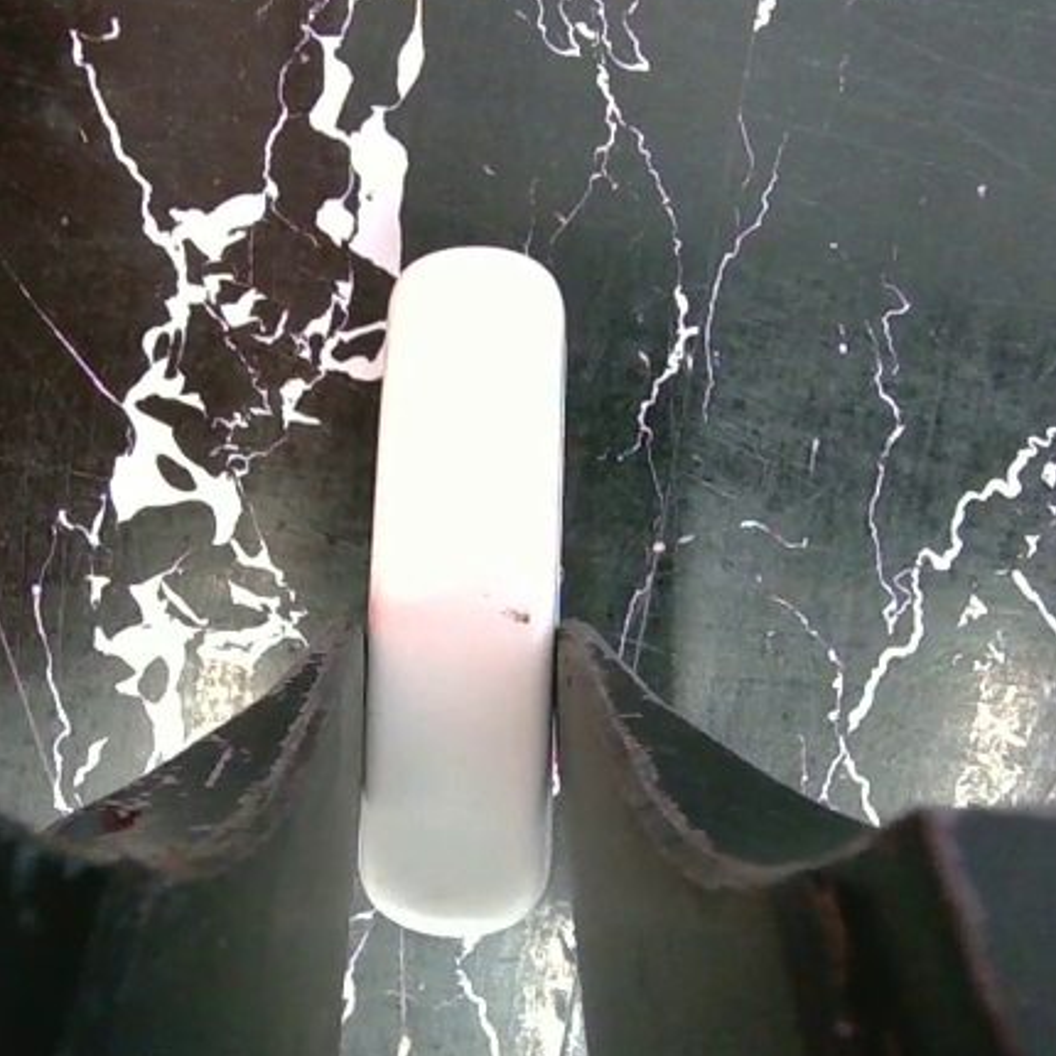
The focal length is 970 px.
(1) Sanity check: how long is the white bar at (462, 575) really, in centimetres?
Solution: 10.5
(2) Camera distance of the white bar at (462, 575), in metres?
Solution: 0.145
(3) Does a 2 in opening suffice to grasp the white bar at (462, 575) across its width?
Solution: Yes.
